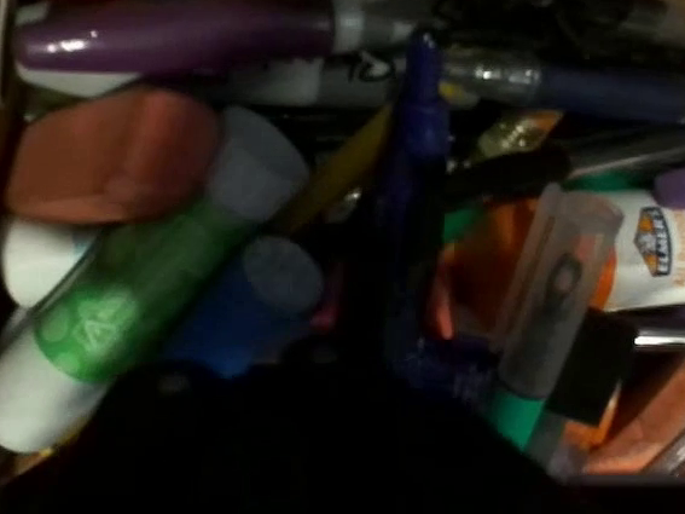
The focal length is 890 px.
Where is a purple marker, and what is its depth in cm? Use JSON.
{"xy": [202, 32], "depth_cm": 14.5}
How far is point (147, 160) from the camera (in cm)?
14.1
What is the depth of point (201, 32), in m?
0.14
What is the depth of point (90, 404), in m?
0.16
